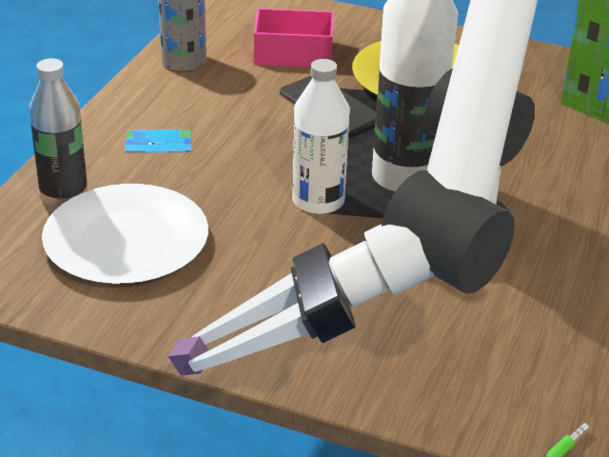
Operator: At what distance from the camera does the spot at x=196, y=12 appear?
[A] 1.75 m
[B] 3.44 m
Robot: A
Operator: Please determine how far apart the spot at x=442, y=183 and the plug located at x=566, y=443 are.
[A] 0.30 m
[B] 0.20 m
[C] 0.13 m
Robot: A
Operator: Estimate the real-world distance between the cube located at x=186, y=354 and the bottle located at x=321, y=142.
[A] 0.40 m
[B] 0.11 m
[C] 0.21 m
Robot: A
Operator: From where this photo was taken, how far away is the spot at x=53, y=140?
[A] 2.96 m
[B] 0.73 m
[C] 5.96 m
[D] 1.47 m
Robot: D
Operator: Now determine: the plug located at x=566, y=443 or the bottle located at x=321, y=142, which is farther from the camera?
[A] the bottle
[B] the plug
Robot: A
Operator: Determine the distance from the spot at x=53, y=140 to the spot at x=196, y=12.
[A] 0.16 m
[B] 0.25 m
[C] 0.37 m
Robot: C
